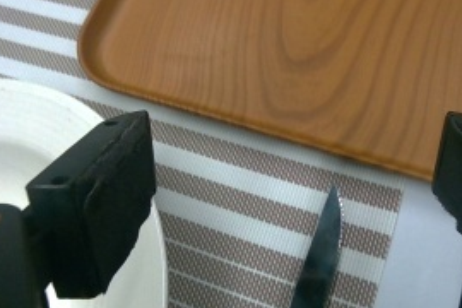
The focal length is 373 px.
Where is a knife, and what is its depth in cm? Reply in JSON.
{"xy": [317, 276], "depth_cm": 16.9}
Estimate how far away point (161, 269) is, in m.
0.15
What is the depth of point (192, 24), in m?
0.22
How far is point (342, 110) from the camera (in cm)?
19.3
